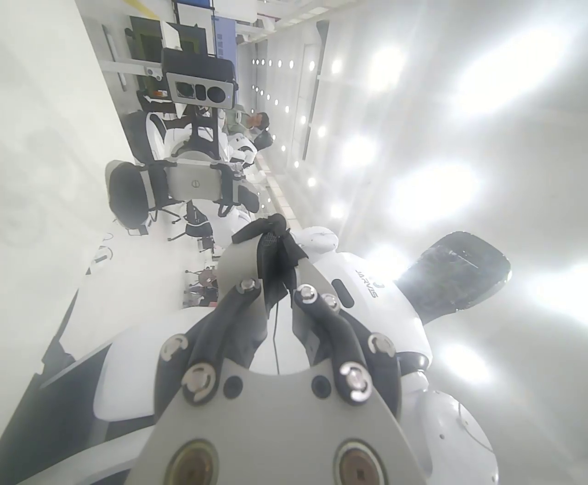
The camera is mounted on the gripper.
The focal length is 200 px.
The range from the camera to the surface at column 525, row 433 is 9.4 ft.
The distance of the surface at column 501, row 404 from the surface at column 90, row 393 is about 16.4 ft.
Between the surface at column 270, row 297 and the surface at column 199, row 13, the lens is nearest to the surface at column 270, row 297.
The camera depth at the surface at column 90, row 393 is 1.3 ft.
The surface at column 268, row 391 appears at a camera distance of 0.2 ft.
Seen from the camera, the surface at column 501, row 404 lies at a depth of 10.0 ft.
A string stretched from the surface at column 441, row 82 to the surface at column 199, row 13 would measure 16.5 ft.
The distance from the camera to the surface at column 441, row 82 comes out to 10.5 ft.
